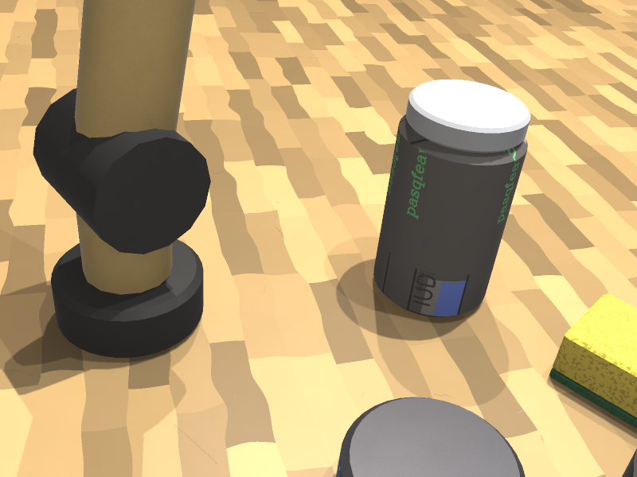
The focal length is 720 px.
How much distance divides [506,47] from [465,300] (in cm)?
55.5

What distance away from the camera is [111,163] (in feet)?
1.098

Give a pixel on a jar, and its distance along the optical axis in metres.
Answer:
[449,195], 0.404 metres

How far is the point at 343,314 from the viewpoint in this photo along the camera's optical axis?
17.95 inches

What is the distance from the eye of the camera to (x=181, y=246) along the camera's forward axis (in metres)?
0.440

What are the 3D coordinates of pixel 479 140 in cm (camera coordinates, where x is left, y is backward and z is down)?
(-8.7, -38.7, -5.3)

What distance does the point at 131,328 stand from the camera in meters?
0.391

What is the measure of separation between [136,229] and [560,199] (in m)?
0.380

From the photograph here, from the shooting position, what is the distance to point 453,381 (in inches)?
16.38

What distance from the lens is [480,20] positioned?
99.1cm

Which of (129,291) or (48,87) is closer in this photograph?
(129,291)

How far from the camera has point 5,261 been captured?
468 mm

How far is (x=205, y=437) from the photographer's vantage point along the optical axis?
0.367 metres

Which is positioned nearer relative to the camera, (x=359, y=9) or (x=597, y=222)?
(x=597, y=222)

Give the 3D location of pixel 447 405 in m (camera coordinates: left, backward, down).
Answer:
(-0.063, -0.354, 0.082)

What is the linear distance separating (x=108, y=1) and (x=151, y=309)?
162 mm

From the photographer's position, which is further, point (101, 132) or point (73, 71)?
point (73, 71)

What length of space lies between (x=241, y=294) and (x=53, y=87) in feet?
1.160
